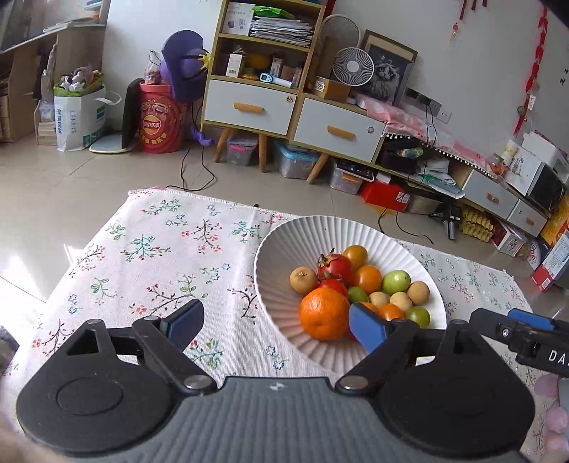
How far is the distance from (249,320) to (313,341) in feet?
0.211

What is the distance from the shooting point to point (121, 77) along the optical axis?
1039mm

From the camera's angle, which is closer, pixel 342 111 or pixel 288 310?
pixel 288 310

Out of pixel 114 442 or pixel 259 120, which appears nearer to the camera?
pixel 114 442

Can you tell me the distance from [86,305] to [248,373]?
16.0cm

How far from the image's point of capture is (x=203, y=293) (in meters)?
0.242

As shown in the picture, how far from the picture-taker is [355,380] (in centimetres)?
6.0

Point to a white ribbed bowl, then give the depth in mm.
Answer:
[284,245], 269 mm

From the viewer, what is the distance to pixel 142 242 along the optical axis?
27.1cm

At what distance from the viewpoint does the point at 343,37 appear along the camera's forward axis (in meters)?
0.893

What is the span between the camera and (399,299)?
238 millimetres

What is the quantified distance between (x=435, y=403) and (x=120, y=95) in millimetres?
1581

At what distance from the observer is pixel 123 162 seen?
3.300 feet

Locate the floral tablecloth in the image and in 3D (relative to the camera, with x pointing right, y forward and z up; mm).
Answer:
(160, 256), at (-123, 263, -13)

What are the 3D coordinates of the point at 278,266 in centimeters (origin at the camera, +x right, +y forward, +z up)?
(0.2, 24.9, -2.2)

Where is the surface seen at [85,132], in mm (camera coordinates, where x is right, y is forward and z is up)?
(-962, 989, 560)

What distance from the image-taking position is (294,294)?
23.8 cm

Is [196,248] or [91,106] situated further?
[91,106]

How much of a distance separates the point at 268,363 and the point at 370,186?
109.2 cm
